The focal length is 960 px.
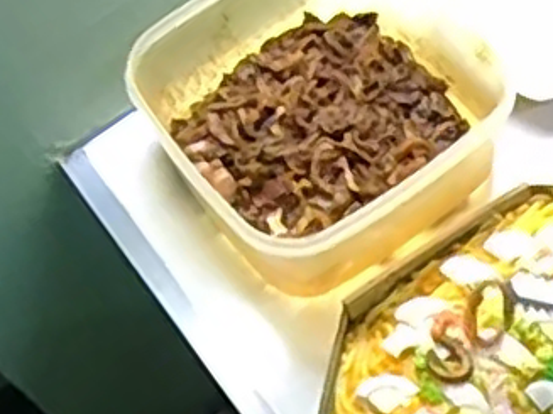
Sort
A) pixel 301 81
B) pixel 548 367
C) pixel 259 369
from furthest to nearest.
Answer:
1. pixel 301 81
2. pixel 259 369
3. pixel 548 367

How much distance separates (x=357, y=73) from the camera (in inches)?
28.07

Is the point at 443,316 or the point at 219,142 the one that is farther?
the point at 219,142

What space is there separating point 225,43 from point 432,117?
0.549ft

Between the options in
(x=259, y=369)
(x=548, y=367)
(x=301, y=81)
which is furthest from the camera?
(x=301, y=81)

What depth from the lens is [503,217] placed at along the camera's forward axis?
24.44 inches

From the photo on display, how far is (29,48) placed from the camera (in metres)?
0.659

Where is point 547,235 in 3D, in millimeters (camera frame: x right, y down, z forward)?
(173, 19, 606)

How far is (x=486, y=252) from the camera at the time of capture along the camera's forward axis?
2.016 feet

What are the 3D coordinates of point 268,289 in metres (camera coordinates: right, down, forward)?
(-0.005, 0.056, 0.659)

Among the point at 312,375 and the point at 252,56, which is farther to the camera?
the point at 252,56

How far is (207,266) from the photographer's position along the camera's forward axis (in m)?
0.682

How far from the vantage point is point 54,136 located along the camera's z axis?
28.48 inches

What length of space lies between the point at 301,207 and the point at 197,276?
88mm

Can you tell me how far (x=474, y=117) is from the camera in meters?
0.695

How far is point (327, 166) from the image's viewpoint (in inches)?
26.64

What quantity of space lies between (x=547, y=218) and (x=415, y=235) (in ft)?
0.299

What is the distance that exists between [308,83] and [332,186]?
85 mm

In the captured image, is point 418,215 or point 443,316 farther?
point 418,215

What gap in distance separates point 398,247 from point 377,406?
4.74 inches

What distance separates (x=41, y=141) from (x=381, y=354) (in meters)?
0.303

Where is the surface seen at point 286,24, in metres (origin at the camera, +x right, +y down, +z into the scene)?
(0.008, -0.141, 0.739)

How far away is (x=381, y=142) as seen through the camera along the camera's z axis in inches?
26.95
